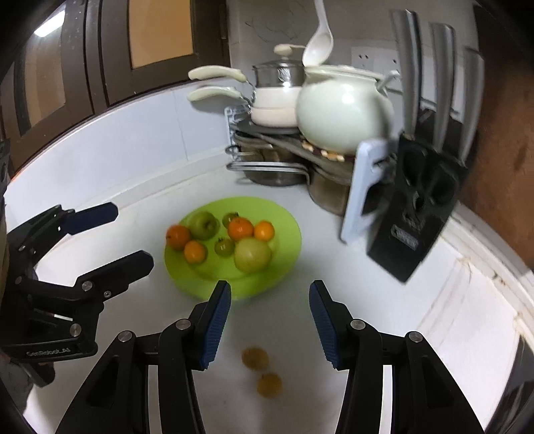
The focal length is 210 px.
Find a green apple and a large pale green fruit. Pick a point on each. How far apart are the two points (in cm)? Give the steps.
Green apple: pixel (200, 225), depth ~ 31.4 cm
Large pale green fruit: pixel (252, 255), depth ~ 26.0 cm
Offset in the image plane ~ 9.7 cm
Depth offset = 31.4 - 26.0 = 5.4 cm
Total distance = sqrt(offset in the image plane**2 + depth offset**2) = sqrt(9.7**2 + 5.4**2) = 11.1 cm
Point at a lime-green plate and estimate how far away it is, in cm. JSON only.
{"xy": [284, 267], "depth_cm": 27.5}
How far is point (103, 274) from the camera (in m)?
0.09
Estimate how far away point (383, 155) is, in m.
0.23
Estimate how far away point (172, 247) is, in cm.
29.5
